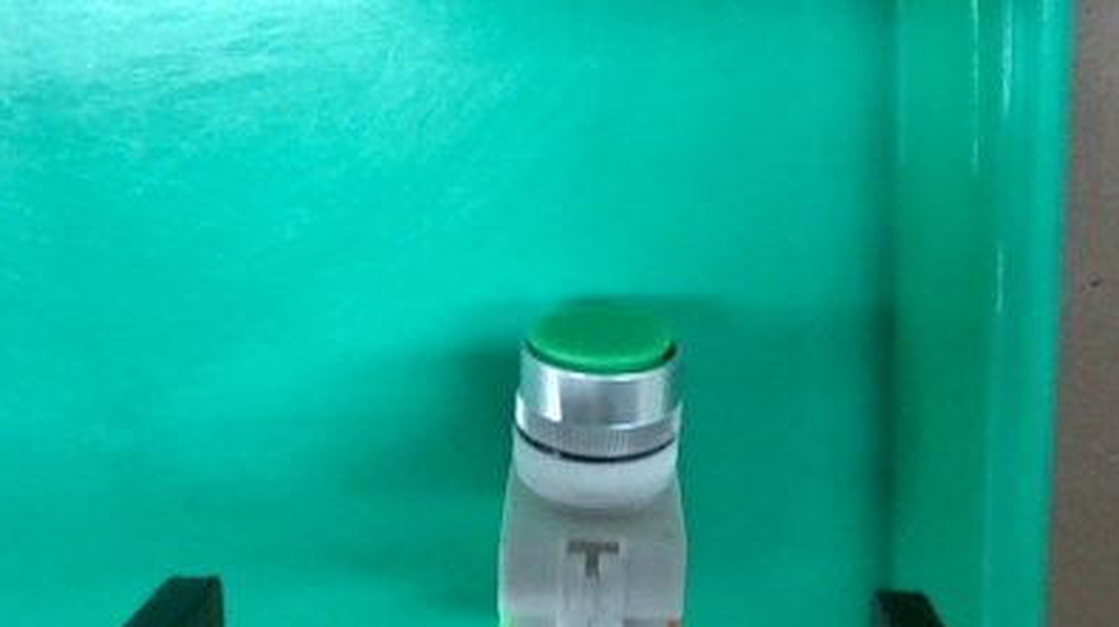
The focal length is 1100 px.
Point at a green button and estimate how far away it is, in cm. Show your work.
Pixel: (591, 337)
Edge pixels: (529, 338), (671, 338)
Span in pixels = 671 - 529 = 142 px
Real span ≈ 2.3 cm
Depth = focal length · real span / span in pixels = 1100 · 2.3 / 142 = 17.8 cm
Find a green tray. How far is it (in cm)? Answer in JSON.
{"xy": [216, 35], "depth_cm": 18.6}
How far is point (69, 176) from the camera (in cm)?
19.2
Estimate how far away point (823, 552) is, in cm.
21.6
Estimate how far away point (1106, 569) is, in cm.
22.1
